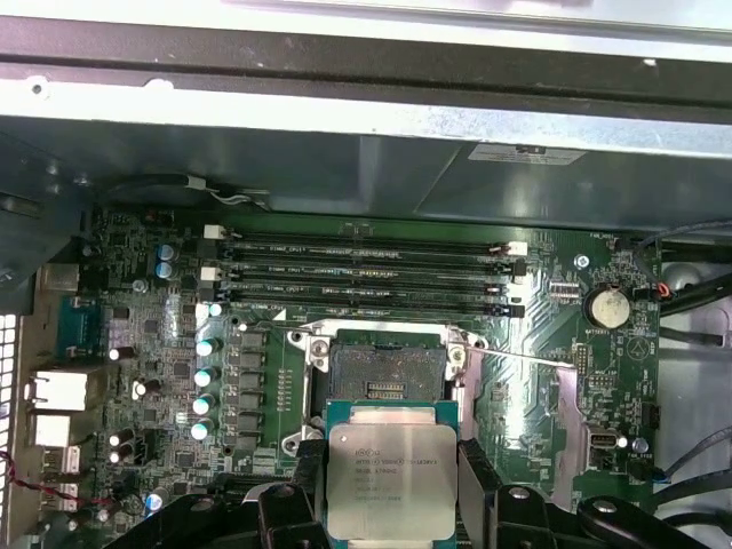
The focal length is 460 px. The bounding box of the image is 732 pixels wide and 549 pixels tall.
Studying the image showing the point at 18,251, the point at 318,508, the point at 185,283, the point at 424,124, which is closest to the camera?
the point at 424,124

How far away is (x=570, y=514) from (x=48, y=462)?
22.7cm

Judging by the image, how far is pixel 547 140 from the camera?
0.284 feet

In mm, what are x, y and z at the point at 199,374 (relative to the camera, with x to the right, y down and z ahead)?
(-81, 47, 223)

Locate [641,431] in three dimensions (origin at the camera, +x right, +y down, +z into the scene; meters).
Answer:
(0.146, 0.080, 0.236)

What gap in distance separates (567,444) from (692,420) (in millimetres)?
128

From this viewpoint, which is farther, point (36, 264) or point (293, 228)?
point (293, 228)

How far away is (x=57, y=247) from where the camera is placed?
0.182 m

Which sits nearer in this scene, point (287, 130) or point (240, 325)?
point (287, 130)

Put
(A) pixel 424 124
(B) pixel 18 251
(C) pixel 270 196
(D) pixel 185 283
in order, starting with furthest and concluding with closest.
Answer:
1. (D) pixel 185 283
2. (C) pixel 270 196
3. (B) pixel 18 251
4. (A) pixel 424 124

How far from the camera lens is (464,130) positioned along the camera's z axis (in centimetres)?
8.6

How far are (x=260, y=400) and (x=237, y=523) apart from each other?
12.8cm

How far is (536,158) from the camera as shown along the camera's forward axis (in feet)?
0.427

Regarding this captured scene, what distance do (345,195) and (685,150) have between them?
0.127 meters

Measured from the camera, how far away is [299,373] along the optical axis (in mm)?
232

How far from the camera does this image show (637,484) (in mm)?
235

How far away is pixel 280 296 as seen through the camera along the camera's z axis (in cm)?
23.2

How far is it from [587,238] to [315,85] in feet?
0.651

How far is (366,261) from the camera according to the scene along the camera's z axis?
0.763 ft

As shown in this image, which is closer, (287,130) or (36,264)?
(287,130)

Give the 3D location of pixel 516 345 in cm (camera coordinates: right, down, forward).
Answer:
(7.9, 3.5, 23.5)

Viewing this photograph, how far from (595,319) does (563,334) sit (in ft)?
0.057

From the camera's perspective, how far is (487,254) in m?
0.232
